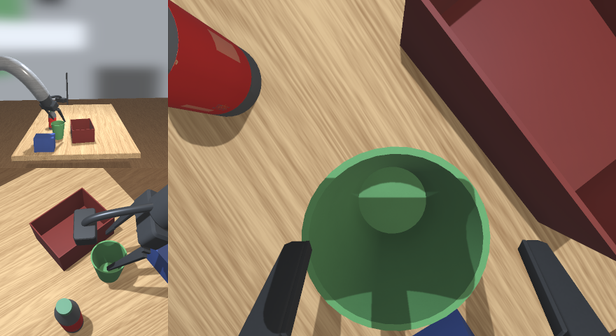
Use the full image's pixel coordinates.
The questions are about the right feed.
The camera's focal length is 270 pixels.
Operator: Please tell me the depth of the cup at [396, 239] as seen from the camera. Measure in metres.
Robot: 0.196 m
Operator: Find the depth of the bin at [543, 88]. Measure in metres.
Robot: 0.200 m
Operator: Depth to point [316, 7], please. Measure in metres.
Robot: 0.195 m
